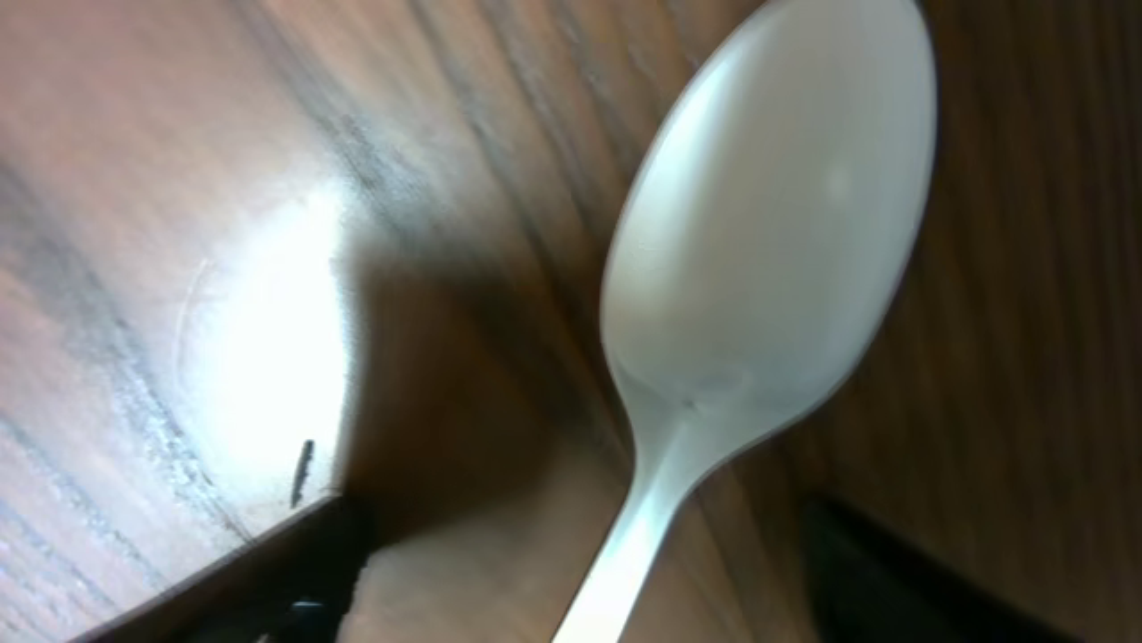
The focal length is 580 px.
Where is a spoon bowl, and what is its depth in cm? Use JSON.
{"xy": [768, 215], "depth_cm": 7.6}
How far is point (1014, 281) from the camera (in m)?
0.08
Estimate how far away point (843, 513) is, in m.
0.08
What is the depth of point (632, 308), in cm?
8.0
